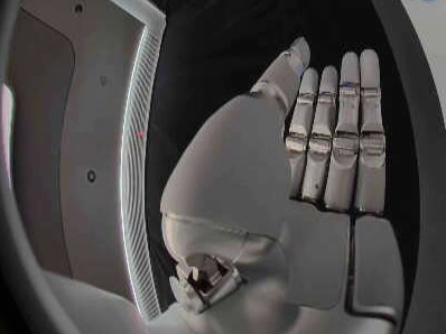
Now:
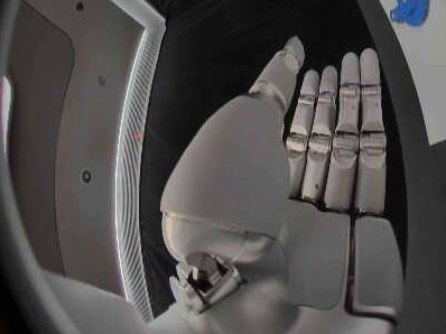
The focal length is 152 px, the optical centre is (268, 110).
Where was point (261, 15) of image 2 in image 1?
[262, 4]
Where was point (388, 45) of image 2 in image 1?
[398, 25]
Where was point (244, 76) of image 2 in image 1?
[247, 69]
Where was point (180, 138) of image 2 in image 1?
[184, 134]
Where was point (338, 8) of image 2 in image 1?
out of view
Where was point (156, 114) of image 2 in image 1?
[159, 111]
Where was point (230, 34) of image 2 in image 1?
[230, 25]
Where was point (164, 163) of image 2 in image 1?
[168, 159]
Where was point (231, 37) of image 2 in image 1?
[232, 28]
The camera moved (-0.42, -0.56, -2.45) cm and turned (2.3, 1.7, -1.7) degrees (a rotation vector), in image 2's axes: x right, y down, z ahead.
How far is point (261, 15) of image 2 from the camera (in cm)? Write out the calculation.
Match in image 1: (262, 4)
Lens distortion: too large to triangulate
Depth by eye ≈ 85.8 cm
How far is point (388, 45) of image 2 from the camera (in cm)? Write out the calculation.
Match in image 1: (398, 25)
Lens distortion: too large to triangulate
Depth by eye ≈ 24.1 cm
